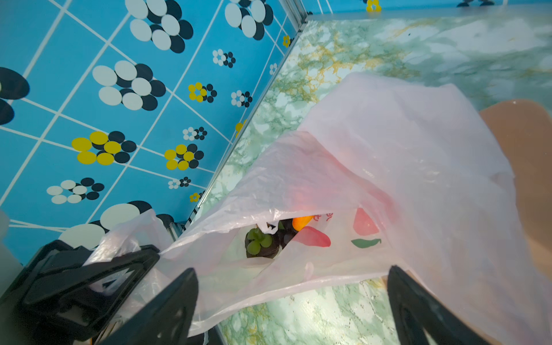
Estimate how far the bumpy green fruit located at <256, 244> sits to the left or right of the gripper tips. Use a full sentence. To be in line with the bumpy green fruit located at <256, 244>, the fingertips should slide 5.3 cm left.
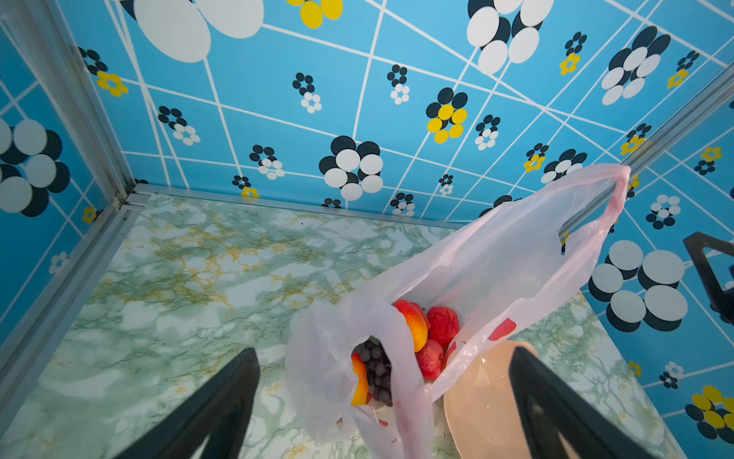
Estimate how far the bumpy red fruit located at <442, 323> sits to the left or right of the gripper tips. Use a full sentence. To be in line with the bumpy red fruit located at <442, 323>, the fingertips should slide 11.7 cm right.
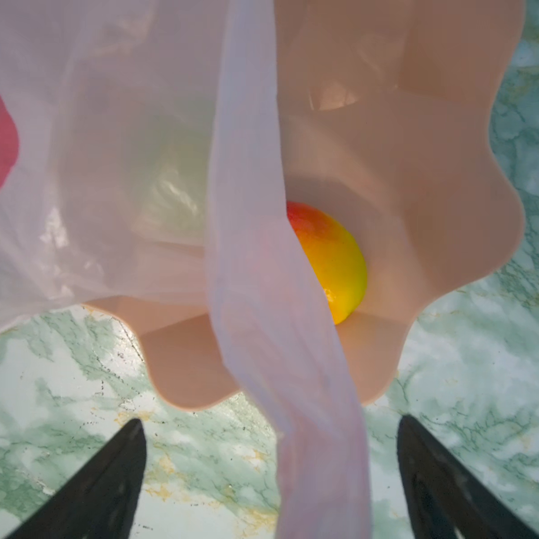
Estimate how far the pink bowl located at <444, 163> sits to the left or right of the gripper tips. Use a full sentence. To be in line with the pink bowl located at <444, 163>, the fingertips should slide 9.3 cm right.
